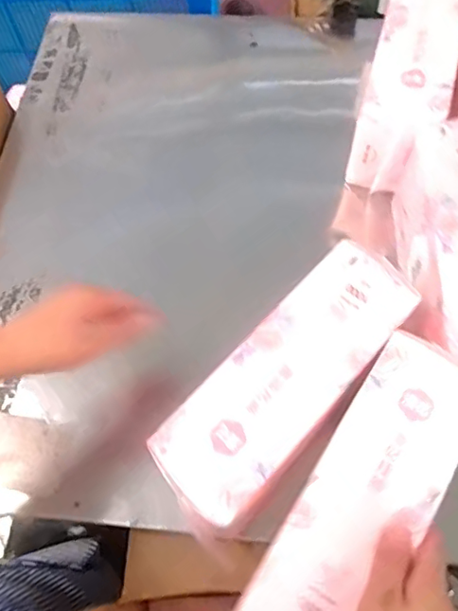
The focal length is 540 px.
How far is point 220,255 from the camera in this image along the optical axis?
0.918 meters

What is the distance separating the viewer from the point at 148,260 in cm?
89.2

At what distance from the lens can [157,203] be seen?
87.3 centimetres

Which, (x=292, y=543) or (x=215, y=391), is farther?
(x=215, y=391)

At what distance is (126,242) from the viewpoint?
0.877 metres

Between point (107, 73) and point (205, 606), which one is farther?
point (107, 73)

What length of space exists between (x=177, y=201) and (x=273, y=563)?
62.1 centimetres

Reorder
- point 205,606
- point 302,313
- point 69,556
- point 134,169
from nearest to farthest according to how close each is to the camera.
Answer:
point 302,313 → point 205,606 → point 69,556 → point 134,169

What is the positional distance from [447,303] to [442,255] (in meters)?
0.046

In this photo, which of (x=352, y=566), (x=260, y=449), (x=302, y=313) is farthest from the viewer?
(x=302, y=313)

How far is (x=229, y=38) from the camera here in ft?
2.658

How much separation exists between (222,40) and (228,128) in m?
0.126

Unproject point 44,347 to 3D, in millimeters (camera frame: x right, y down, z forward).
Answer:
(-134, 30, 397)

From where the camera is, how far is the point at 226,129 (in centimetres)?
84.7

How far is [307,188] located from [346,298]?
0.463 m

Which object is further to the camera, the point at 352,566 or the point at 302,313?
the point at 302,313

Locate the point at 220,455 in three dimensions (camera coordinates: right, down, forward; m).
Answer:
(-0.007, 0.113, 0.411)

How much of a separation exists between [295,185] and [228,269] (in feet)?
0.585

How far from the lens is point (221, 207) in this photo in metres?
0.896

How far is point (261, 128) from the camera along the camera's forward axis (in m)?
0.853

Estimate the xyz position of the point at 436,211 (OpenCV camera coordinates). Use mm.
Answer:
(191, -86, 497)

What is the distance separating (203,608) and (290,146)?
659mm

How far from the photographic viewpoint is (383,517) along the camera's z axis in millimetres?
381
